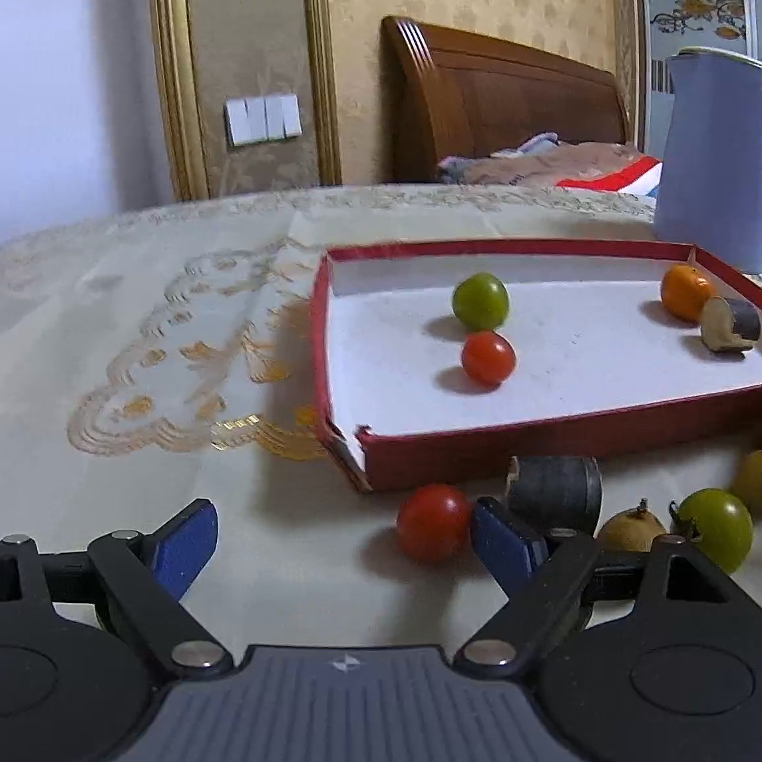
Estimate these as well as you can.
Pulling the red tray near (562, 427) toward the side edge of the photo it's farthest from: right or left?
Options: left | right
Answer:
left
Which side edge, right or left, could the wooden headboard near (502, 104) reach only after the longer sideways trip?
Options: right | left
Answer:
left
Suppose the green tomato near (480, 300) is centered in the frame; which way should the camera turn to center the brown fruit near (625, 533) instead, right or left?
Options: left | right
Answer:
right
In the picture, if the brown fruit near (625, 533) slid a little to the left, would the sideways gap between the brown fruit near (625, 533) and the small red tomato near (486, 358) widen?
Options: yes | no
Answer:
no
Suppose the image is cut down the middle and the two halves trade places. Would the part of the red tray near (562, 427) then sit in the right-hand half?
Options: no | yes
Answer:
no
